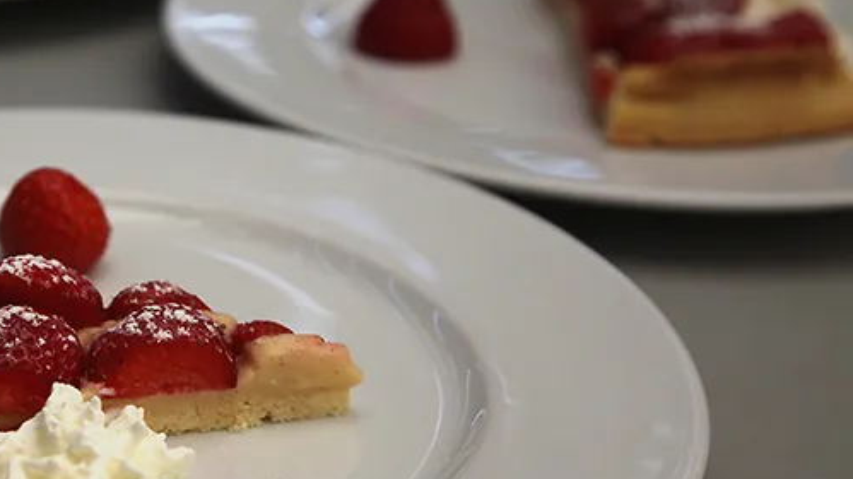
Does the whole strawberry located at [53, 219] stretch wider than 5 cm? no
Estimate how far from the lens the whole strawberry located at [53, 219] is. 52.9 cm
